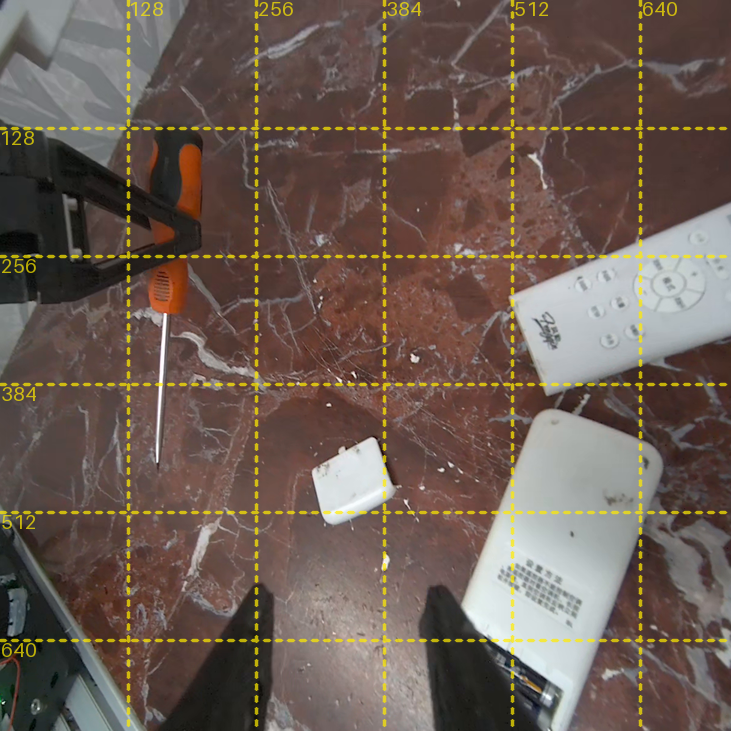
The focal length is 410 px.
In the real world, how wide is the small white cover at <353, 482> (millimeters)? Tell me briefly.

Approximately 49mm.

